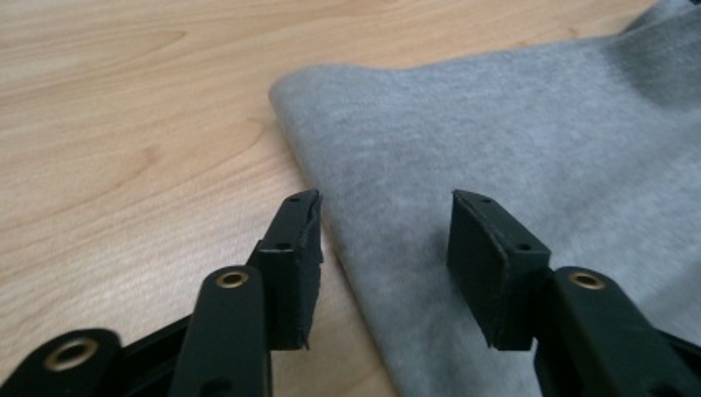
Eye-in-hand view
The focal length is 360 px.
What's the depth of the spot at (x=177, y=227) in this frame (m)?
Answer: 0.121 m.
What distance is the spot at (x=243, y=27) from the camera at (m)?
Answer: 0.169 m.
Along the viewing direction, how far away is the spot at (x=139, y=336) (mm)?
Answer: 104 mm.
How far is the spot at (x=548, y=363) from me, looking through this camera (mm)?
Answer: 66 mm.
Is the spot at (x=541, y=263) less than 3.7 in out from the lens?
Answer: Yes.
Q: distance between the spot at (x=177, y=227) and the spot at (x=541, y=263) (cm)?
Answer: 10.8 cm.
